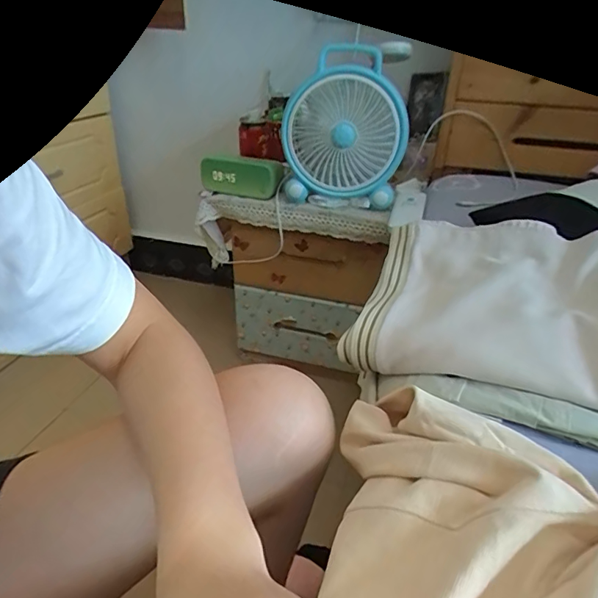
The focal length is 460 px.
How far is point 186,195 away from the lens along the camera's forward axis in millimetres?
1305

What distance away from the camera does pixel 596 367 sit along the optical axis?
345 millimetres

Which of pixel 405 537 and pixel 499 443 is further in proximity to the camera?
pixel 499 443

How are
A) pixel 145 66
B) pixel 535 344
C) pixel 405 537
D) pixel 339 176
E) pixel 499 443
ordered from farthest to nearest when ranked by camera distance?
pixel 145 66 > pixel 339 176 > pixel 535 344 > pixel 499 443 > pixel 405 537

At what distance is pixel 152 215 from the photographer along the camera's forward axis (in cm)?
135.7

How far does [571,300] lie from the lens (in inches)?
16.58

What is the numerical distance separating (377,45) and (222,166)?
33.0 cm

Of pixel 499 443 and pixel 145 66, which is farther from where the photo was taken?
pixel 145 66

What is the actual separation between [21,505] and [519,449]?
0.36 m

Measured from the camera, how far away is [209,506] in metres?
0.22

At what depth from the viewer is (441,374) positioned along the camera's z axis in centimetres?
39.4

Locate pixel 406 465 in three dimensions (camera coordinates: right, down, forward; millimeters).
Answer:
(76, 117, 321)

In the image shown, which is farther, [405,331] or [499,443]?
[405,331]

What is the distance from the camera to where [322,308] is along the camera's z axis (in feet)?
3.08

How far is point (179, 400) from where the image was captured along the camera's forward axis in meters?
0.28

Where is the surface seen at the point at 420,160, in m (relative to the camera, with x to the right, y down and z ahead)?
(0.237, -0.270, 0.887)

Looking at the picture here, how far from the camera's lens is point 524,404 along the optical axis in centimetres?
35.8

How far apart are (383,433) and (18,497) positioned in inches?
11.05

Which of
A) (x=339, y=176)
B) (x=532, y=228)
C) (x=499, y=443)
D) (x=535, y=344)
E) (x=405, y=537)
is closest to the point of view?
(x=405, y=537)

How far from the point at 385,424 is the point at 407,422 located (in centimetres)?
2.1

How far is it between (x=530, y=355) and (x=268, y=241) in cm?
58.6

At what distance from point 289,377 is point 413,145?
2.235ft

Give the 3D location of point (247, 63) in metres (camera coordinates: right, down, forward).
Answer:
(-0.123, -0.565, 1.093)
